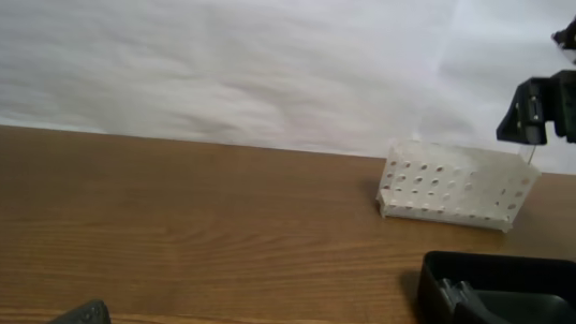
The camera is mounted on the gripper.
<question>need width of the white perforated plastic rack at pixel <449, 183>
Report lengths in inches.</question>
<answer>Roughly 4.1 inches.</answer>
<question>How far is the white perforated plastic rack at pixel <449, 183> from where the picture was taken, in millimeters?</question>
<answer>Roughly 466 millimeters.</answer>
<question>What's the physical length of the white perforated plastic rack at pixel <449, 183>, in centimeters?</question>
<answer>It comes to about 18.9 centimeters.</answer>
